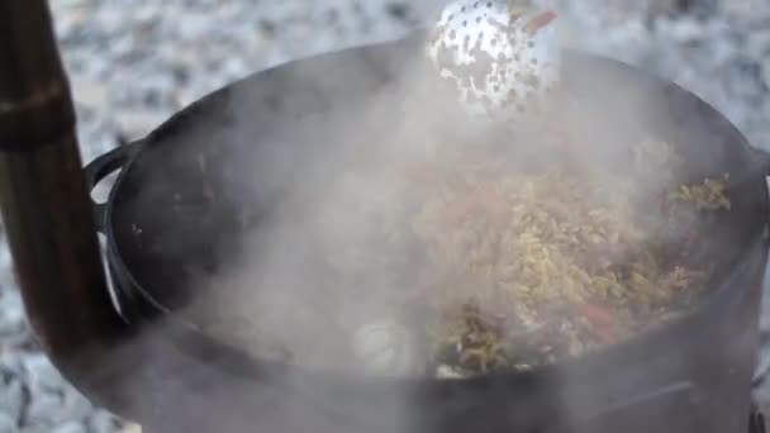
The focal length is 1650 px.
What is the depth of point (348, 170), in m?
1.456
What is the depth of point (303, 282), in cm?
133.3
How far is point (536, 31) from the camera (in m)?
1.354
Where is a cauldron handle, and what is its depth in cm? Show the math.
Position in the image: (104, 171)
Edge pixels: (96, 229), (120, 146)
Size in the image = √((120 - 96)² + (229 - 146)²) = 86 px
Physical size ≈ 7.3 cm
Depth = focal length · physical size / size in the image = 1650 · 7.3 / 86 = 140.1 cm
